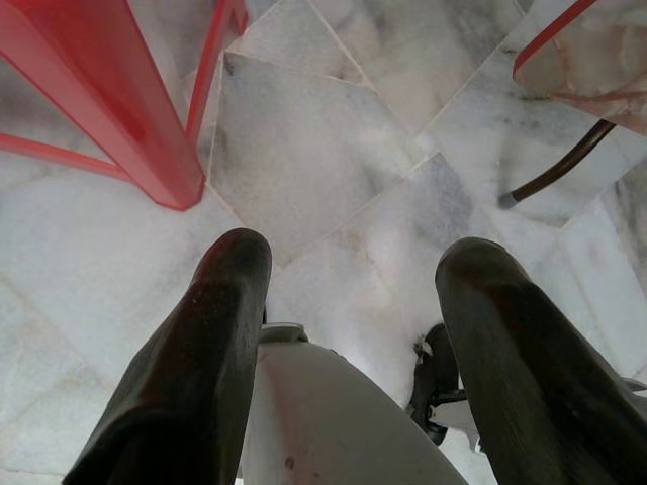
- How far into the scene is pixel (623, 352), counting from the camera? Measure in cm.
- Roughly 75.0cm.
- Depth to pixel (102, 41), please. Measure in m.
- It's roughly 0.262m from the lens.
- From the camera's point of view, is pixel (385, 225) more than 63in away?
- No.
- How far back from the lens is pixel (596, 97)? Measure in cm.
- It's 43.9cm away.
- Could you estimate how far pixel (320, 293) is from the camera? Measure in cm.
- 64.2cm.
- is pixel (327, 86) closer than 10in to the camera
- No.
